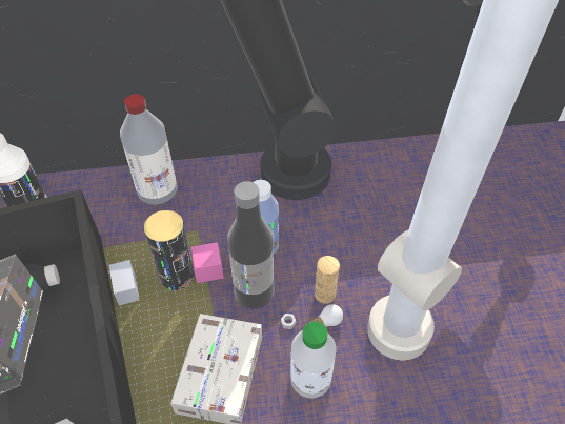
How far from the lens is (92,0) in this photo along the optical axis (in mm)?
1039

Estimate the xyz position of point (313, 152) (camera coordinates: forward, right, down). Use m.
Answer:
(0.921, 0.048, -0.095)

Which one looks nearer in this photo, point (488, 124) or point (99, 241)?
point (488, 124)

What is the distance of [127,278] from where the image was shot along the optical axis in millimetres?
851

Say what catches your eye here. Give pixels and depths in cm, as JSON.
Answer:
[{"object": "cylinder", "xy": [326, 279], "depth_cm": 81.2}, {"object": "bottle", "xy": [147, 153], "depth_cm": 89.4}, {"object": "bulb", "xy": [330, 316], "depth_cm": 81.9}, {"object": "block", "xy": [206, 262], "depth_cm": 86.1}]

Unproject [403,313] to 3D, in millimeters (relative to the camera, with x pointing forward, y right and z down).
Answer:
(743, 156, 130)

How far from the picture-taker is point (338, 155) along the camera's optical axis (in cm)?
106.0

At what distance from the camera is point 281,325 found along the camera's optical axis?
841 millimetres

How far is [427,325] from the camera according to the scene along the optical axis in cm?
80.2

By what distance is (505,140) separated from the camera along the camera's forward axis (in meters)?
1.084

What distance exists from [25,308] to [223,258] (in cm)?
31.2

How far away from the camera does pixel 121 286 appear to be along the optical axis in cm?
84.2

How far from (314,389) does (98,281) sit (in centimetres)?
31.5

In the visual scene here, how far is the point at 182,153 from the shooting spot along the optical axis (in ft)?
4.448

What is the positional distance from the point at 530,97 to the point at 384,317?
84.4 centimetres

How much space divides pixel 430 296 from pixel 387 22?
0.685 meters
